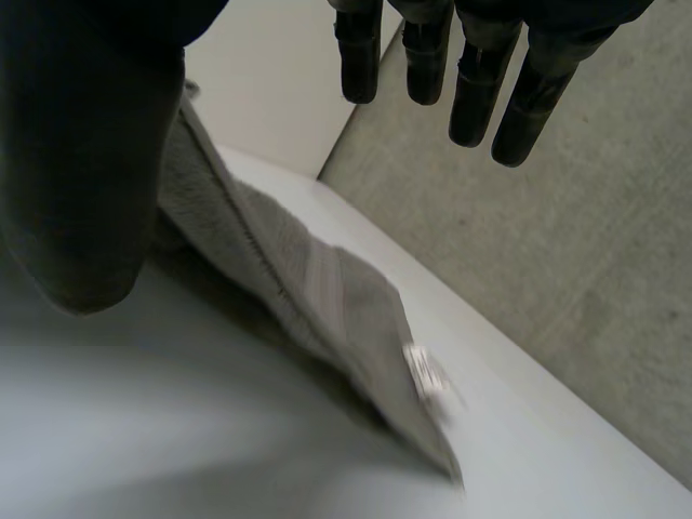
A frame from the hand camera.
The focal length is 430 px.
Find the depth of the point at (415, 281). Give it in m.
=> 0.649
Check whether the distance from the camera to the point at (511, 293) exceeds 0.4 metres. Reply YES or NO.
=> YES
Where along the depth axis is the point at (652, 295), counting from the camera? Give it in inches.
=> 20.5
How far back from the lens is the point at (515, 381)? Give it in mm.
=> 512
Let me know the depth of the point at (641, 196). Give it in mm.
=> 543
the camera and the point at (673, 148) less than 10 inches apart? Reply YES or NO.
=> NO
